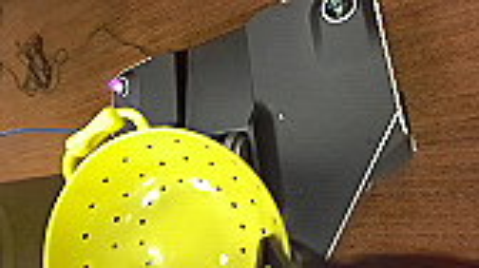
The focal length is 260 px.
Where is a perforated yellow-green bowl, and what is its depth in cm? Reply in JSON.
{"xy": [163, 203], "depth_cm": 15.7}
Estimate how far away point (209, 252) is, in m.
0.156
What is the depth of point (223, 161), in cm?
14.8
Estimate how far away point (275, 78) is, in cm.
47.5
